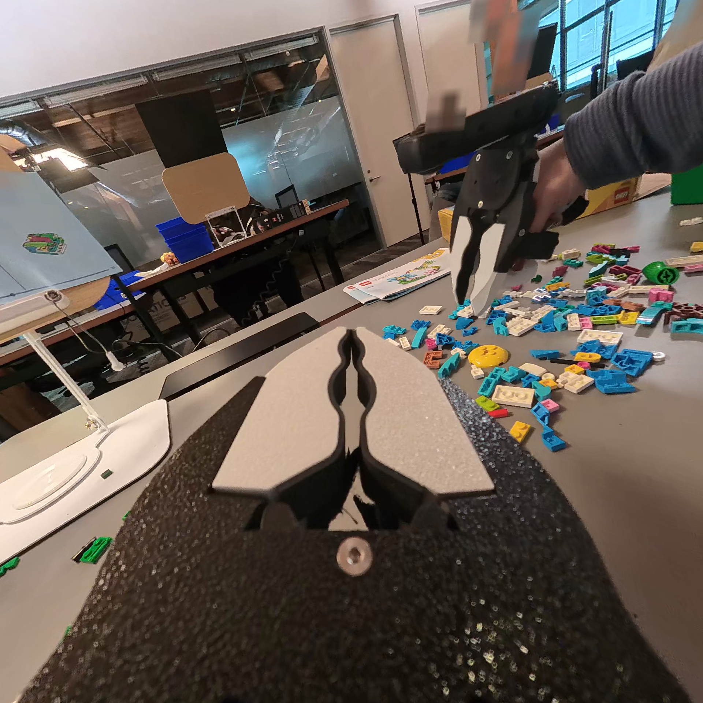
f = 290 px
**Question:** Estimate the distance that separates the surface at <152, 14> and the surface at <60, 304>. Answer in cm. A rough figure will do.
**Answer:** About 405 centimeters.

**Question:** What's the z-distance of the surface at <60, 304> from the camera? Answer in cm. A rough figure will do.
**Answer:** I'd say 29 centimeters.

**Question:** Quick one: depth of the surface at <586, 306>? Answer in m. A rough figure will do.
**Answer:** It's 0.27 meters away.

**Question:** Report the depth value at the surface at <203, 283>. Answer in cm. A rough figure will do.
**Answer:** I'd estimate 151 centimeters.

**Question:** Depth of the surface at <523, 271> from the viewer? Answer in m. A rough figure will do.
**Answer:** I'd say 0.29 meters.

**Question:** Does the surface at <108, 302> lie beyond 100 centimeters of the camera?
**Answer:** yep

